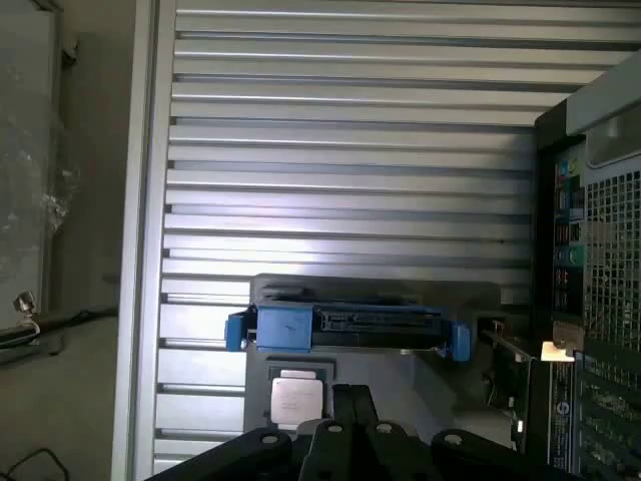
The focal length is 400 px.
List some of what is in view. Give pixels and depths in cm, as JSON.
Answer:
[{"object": "chip", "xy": [297, 398], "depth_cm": 32.1}]

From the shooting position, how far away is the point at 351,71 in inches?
14.13

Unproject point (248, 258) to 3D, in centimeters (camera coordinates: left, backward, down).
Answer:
(6.3, -35.4, 1.2)

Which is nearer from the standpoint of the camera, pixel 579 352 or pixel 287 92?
pixel 579 352

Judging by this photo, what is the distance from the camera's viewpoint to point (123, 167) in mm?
1224

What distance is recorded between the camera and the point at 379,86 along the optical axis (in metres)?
0.357

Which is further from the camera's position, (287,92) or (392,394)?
(287,92)

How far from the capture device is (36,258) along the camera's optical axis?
1.100 metres

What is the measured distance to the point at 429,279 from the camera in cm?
34.8

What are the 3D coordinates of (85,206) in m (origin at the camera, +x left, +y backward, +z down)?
(0.732, -1.223, -0.120)

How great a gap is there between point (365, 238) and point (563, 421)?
220 mm

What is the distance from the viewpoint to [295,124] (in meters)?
0.359

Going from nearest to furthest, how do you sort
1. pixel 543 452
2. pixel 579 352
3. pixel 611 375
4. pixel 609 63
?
pixel 611 375 → pixel 579 352 → pixel 543 452 → pixel 609 63

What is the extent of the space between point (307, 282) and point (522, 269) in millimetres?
191

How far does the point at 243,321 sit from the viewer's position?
18.7 centimetres

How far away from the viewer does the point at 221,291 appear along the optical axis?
353mm

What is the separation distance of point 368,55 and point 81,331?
122.3 cm

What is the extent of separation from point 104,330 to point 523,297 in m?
1.210
